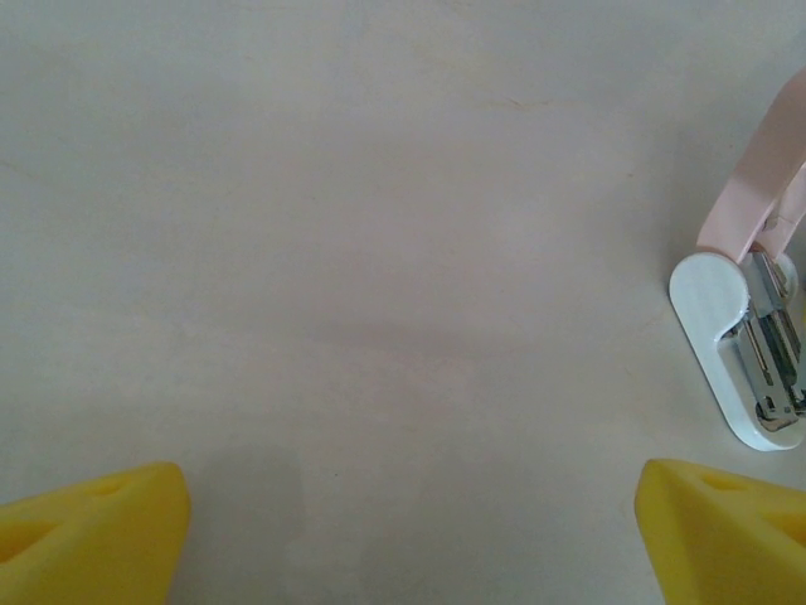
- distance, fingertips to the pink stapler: 12.0 cm
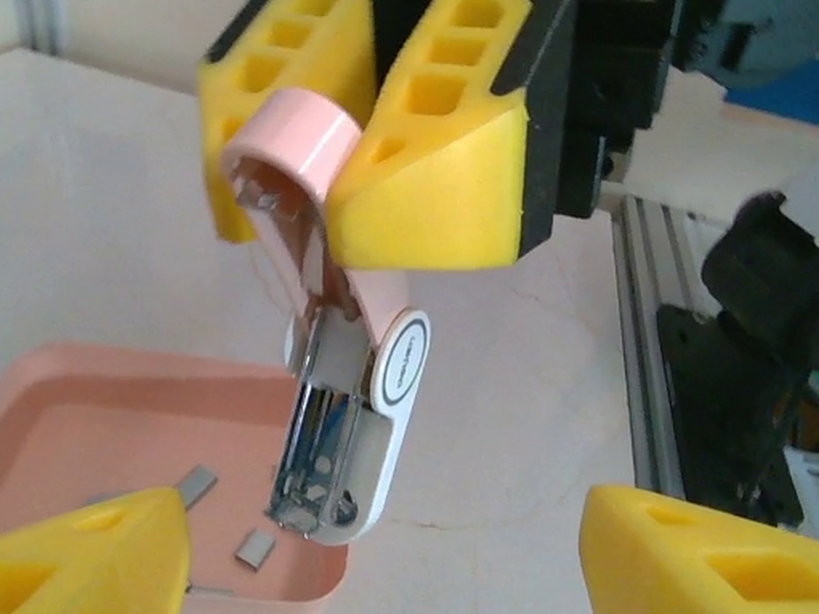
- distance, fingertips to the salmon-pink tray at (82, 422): 31.1 cm
